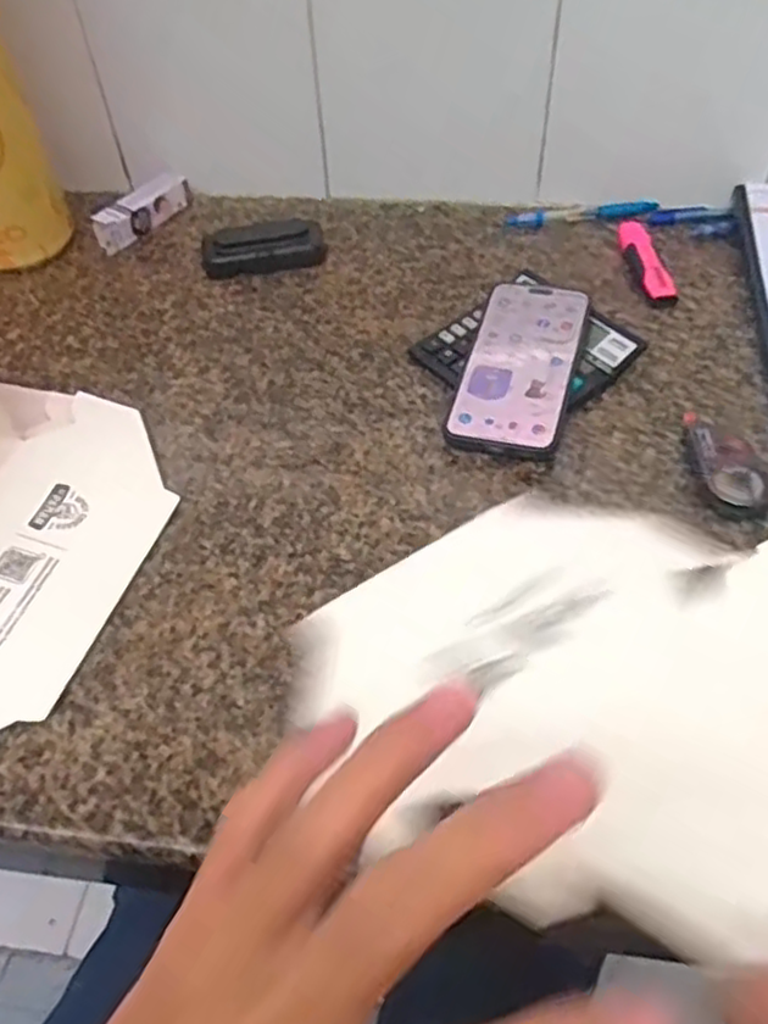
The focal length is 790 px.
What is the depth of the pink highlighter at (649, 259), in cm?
67.0
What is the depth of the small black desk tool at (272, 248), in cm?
70.1
